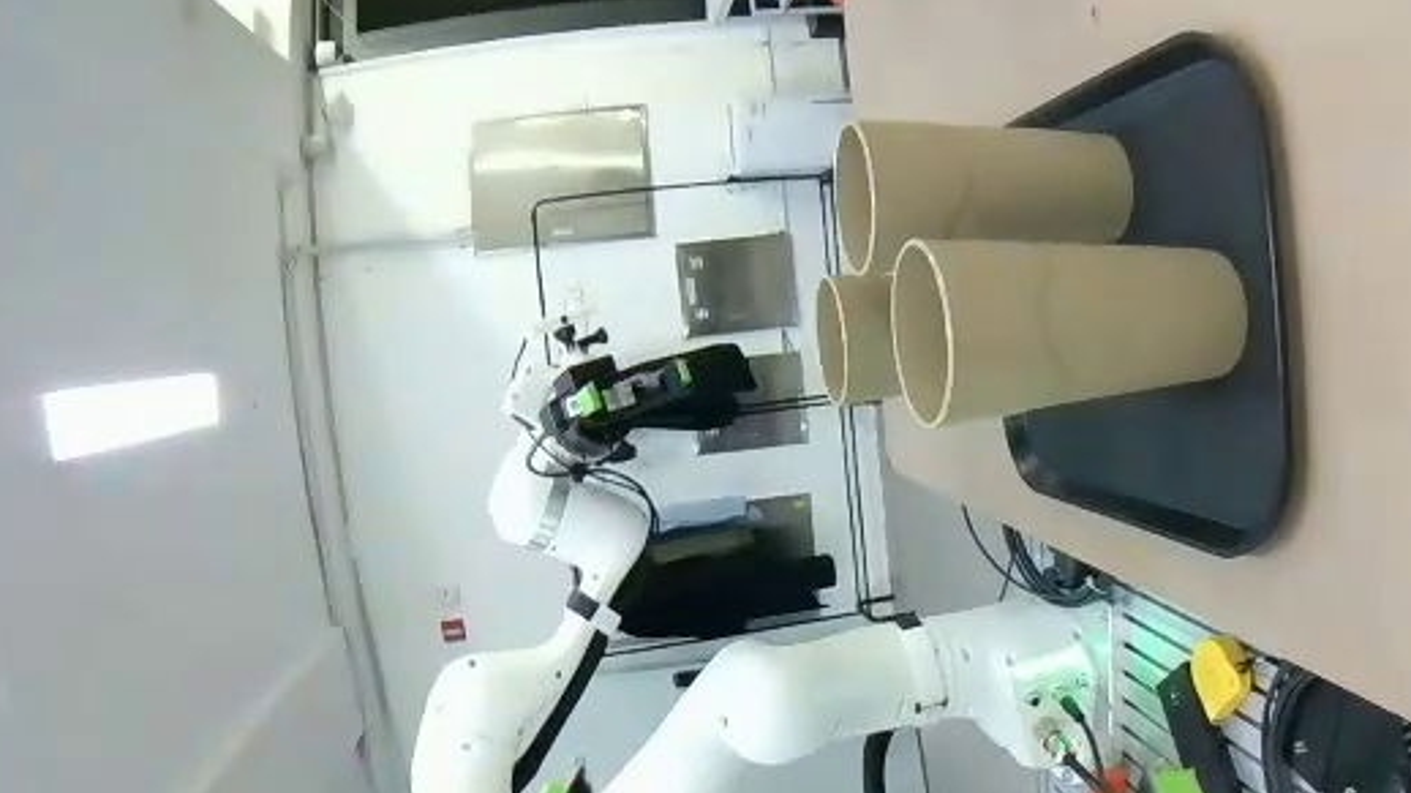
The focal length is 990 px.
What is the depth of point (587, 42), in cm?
402.1
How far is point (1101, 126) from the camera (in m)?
0.55
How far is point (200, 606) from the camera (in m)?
2.67
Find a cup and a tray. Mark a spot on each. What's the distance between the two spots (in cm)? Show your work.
Cup: at (911, 181), depth ≈ 48.2 cm
Tray: at (1178, 461), depth ≈ 53.2 cm
Offset across the image ≈ 20.7 cm
Depth offset = 53.2 - 48.2 = 5.0 cm
Straight-line distance = sqrt(offset across the image^2 + depth offset^2) = sqrt(20.7^2 + 5.0^2) = 21.3 cm
